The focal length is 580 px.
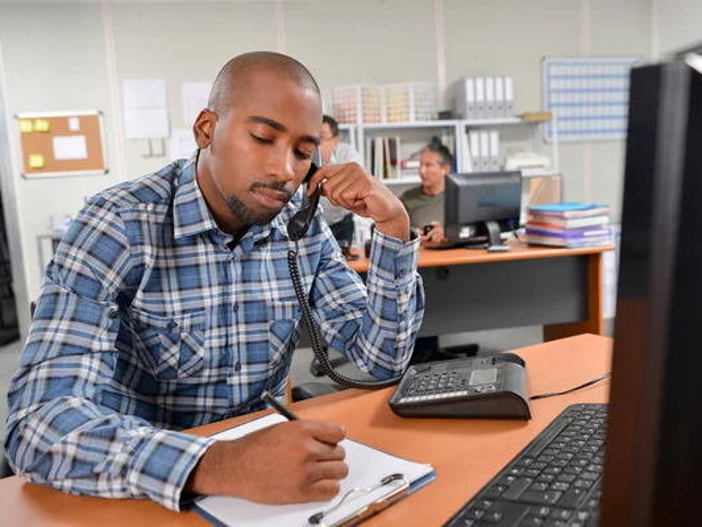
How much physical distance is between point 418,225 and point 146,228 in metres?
2.93

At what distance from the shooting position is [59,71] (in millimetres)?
4358

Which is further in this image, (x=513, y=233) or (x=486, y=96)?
(x=486, y=96)

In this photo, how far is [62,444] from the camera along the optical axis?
726 millimetres

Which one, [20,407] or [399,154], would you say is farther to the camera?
[399,154]

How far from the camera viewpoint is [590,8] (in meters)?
5.02

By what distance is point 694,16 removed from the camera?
4780mm

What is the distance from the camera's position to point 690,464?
0.34 meters

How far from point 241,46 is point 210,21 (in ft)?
0.96

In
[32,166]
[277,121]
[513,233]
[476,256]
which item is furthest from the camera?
[32,166]

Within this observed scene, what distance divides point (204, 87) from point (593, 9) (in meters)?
3.36

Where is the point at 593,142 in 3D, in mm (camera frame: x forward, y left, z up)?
(5135, -2139, 1064)

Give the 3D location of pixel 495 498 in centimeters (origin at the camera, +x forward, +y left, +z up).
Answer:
(58, -14, -23)

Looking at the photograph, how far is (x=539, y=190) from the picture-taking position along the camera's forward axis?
4439mm

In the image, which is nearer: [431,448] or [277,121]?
[431,448]

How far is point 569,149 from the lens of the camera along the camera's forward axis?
5086mm

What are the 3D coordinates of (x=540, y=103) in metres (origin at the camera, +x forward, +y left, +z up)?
(5.00, -1.63, 1.37)

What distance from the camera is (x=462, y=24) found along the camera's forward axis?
15.9ft

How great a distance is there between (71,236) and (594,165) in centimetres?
501

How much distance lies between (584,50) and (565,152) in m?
0.88

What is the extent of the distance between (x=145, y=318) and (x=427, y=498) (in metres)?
0.62

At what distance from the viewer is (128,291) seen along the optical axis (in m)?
1.04

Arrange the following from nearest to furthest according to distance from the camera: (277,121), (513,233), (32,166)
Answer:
1. (277,121)
2. (513,233)
3. (32,166)
